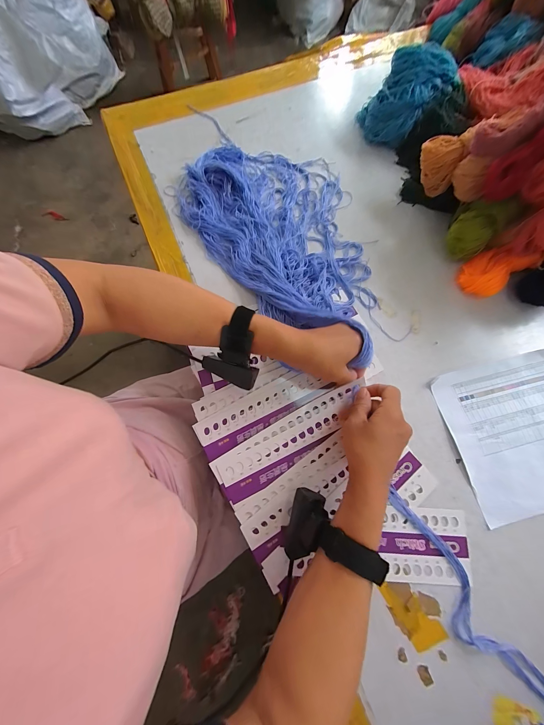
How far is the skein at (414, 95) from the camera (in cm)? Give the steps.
Edges: (362, 134), (449, 51)
Physical span ≈ 22.4 cm
Span in pixels = √((449 − 362)² + (134 − 51)²) = 120 px
Focal length ≈ 260 px
Depth = focal length × physical span / span in pixels = 260 × 22.4 / 120 = 48.5 cm
